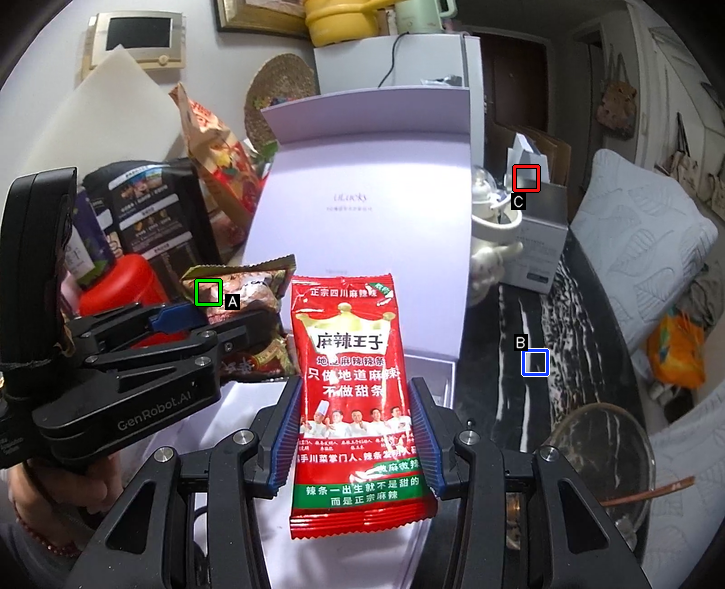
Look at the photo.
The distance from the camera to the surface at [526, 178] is 24.5 cm.
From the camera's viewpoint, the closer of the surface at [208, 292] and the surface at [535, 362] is the surface at [208, 292].
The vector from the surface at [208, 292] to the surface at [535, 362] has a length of 30.6 cm.
